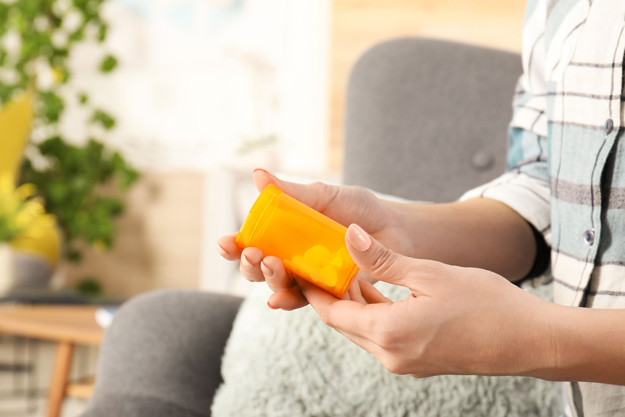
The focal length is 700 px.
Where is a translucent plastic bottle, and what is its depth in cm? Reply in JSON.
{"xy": [300, 240], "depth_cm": 39.4}
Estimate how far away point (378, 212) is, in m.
0.449
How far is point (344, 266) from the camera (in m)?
0.399
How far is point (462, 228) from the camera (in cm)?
48.9
